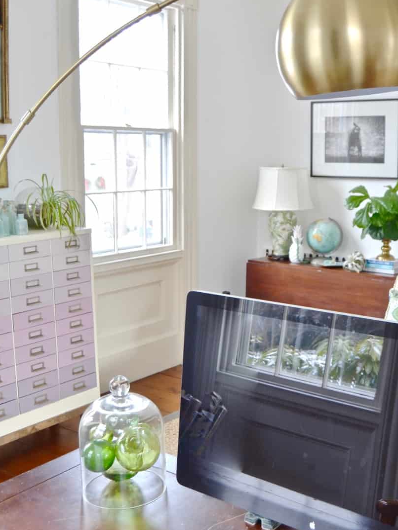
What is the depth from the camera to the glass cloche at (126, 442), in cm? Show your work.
Edges: (117, 375), (123, 509)
True size parallel to the image plane ≈ 27.9 cm
Size in pixels = sqrt((123 - 117)^2 + (509 - 375)^2) = 134 px
Focal length ≈ 720 px
Depth = focal length * true size / size in pixels = 720 * 27.9 / 134 = 149.9 cm
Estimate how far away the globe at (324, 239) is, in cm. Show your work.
Edges: (324, 219), (324, 256)
True size parallel to the image plane ≈ 25.1 cm
Size in pixels = 256 - 219 = 37 px
Depth = focal length * true size / size in pixels = 720 * 25.1 / 37 = 488.4 cm
